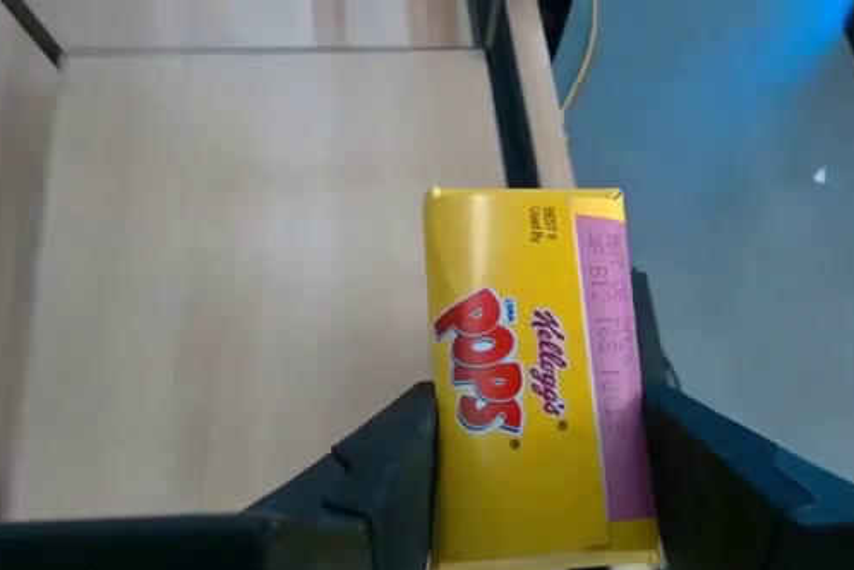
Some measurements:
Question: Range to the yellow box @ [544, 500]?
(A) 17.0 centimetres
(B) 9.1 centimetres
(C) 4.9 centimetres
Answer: B

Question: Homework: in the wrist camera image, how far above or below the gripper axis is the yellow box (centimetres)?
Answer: Down by 0.6 centimetres.

